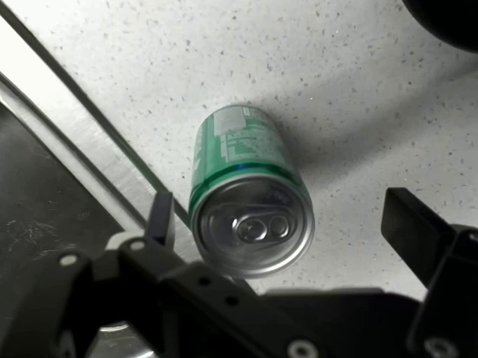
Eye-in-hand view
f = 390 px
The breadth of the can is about 0.052 m.
